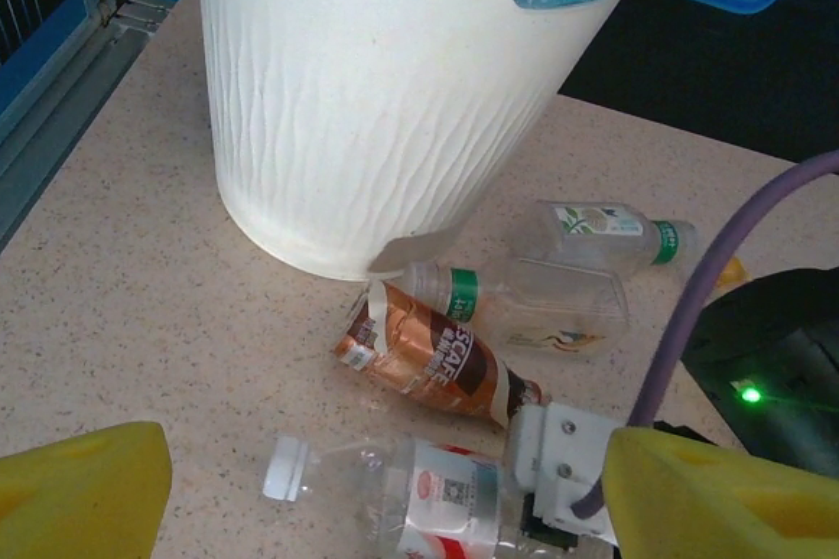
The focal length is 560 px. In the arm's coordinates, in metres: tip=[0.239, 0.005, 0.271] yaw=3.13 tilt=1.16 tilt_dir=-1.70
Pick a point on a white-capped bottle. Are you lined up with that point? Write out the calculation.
White-capped bottle: pixel (523, 304)
Spot straight below the gripper: below the image
Offset right in the image ~ 0.155 m
Offset up in the image ~ 0.187 m
Image right, in the arm's axes = (cos(yaw), sin(yaw)) = (cos(3.13), sin(3.13)) = (-1.000, 0.012)
Image up, in the arm's axes = (-sin(yaw), cos(yaw)) = (-0.012, -1.000)
Move = offset right * image right + offset up * image up = 0.155 * (-1.000, 0.012) + 0.187 * (-0.012, -1.000) = (-0.157, -0.185) m
Target = tip + move = (0.239, 0.005) + (-0.157, -0.185) = (0.082, -0.180) m
Distance to move = sqrt((-0.157)**2 + (-0.185)**2) = 0.243 m
Lined up (within 0.02 m)? 0.243 >= 0.02, so no
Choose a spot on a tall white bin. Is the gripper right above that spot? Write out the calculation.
Tall white bin: pixel (381, 75)
Spot straight below the gripper: below the image
Offset right in the image ~ 0.015 m
Offset up in the image ~ 0.198 m
Image right, in the arm's axes = (cos(yaw), sin(yaw)) = (cos(3.13), sin(3.13)) = (-1.000, 0.012)
Image up, in the arm's axes = (-sin(yaw), cos(yaw)) = (-0.012, -1.000)
Move = offset right * image right + offset up * image up = 0.015 * (-1.000, 0.012) + 0.198 * (-0.012, -1.000) = (-0.017, -0.198) m
Target = tip + move = (0.239, 0.005) + (-0.017, -0.198) = (0.222, -0.193) m
Distance to move = sqrt((-0.017)**2 + (-0.198)**2) = 0.199 m
Lined up (within 0.02 m)? 0.199 >= 0.02, so no
